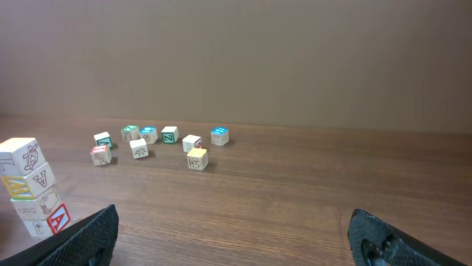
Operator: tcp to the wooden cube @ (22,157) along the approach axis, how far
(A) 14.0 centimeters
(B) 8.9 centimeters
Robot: (A)
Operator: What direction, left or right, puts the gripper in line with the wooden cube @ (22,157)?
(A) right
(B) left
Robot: (B)
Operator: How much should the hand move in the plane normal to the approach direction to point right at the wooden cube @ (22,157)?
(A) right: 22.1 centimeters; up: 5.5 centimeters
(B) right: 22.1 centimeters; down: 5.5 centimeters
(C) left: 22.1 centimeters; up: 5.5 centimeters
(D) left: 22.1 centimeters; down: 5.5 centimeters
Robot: (D)
